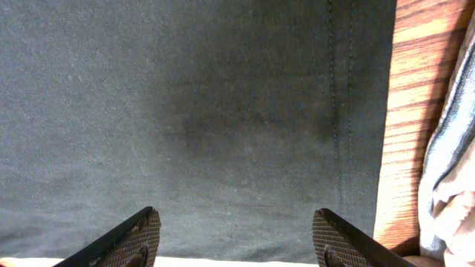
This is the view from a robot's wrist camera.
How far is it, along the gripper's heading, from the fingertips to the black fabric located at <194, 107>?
3.3 cm.
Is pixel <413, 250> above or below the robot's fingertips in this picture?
Below.
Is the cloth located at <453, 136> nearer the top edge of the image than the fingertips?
Yes.
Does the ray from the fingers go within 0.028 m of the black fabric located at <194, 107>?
No.
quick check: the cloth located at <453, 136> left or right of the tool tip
Right.
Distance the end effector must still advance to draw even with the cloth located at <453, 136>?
0.8 cm.
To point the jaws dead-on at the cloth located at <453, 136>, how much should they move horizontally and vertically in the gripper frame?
Right 8.0 cm, up 3.3 cm.
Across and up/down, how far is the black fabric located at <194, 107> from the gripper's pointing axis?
Left 1.9 cm, up 3.6 cm.
